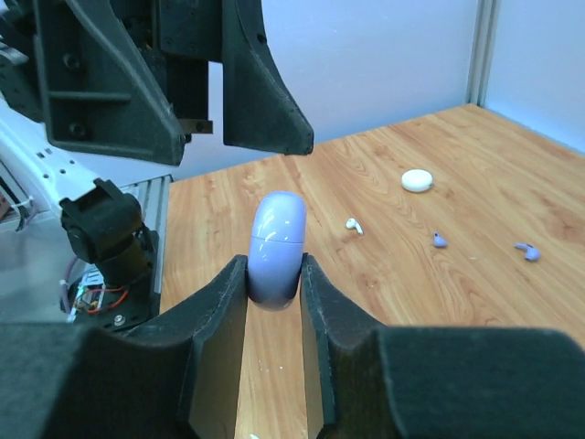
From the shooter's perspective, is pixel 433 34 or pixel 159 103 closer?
pixel 159 103

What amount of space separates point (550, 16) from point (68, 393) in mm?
828

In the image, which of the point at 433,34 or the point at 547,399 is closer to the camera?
the point at 547,399

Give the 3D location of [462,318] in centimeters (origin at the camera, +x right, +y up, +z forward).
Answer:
(18.9, -11.1, 38.7)

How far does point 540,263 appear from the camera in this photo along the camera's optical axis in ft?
1.400

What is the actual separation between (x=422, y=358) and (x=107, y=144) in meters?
0.166

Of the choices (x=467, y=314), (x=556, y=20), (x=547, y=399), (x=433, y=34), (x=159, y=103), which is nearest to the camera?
(x=547, y=399)

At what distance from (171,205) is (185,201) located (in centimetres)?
2.7

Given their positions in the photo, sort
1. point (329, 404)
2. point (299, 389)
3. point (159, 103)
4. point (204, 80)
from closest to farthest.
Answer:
point (329, 404) → point (159, 103) → point (204, 80) → point (299, 389)

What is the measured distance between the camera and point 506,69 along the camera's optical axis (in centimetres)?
73.1

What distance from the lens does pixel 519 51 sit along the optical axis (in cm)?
68.8

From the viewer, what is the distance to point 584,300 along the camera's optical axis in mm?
380

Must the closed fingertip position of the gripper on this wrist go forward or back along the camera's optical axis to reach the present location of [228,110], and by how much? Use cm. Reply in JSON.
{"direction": "forward", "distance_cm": 6.5}

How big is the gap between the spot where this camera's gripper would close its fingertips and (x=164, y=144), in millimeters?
64

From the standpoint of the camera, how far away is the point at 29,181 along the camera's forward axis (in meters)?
0.711

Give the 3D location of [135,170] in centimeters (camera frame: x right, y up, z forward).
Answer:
(-33.1, 10.0, 76.2)

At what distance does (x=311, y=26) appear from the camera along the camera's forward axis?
2.221 ft

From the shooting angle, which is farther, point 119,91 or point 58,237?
point 58,237

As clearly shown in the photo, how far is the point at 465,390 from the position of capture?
3.1 centimetres

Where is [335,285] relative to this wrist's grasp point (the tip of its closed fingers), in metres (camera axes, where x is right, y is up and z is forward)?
(0.065, -0.068, 0.306)

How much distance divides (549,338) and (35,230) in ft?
2.741

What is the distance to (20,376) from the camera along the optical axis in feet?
0.100

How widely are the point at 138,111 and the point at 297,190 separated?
51.2cm

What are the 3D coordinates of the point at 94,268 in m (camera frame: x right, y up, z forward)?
(-0.310, -0.081, 0.560)

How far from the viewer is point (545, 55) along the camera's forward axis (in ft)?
2.095

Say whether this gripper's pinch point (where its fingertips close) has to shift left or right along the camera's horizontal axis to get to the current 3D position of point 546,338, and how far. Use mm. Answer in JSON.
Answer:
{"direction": "right", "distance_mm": 31}

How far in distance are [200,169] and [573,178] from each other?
679 millimetres
